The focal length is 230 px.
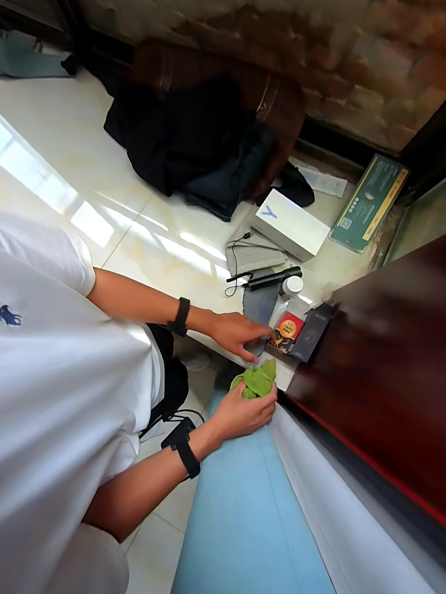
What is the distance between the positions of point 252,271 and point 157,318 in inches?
11.86

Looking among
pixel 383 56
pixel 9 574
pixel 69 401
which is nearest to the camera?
pixel 9 574

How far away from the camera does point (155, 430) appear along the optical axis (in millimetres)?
527

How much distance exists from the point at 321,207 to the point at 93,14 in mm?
1386

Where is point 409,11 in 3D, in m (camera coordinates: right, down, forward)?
(0.503, -0.773, 0.632)

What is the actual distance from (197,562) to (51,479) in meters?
0.159

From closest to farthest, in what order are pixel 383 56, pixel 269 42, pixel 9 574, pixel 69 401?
1. pixel 9 574
2. pixel 69 401
3. pixel 383 56
4. pixel 269 42

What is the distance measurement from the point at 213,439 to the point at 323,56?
1176 millimetres

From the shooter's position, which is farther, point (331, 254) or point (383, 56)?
point (383, 56)

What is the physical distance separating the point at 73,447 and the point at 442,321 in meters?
0.801

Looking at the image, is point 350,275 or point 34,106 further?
point 34,106

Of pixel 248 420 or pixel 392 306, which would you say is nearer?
pixel 248 420

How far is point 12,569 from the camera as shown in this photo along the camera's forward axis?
17.5cm

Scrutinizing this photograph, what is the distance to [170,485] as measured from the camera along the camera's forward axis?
38.2 cm

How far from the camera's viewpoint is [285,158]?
26.22 inches

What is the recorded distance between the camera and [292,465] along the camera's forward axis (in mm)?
323

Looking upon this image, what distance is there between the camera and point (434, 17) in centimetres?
60.9

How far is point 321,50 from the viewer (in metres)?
0.768

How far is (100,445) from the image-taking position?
0.996 feet

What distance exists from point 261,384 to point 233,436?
116mm

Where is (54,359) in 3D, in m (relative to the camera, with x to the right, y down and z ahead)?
(-0.178, 0.066, 0.247)

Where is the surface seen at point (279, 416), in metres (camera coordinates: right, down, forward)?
(0.118, 0.251, 0.492)

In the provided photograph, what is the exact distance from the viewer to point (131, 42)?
0.745 meters
